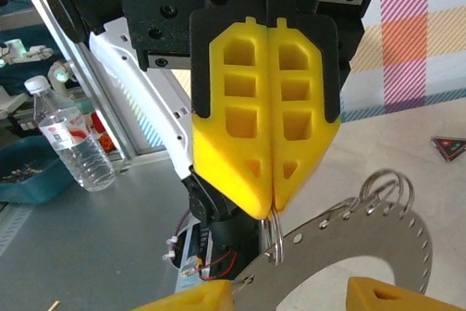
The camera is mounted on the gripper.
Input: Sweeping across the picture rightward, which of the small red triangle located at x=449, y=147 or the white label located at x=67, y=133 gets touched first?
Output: the white label
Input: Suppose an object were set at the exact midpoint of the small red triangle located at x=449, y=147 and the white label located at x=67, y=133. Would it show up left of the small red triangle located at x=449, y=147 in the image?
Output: yes
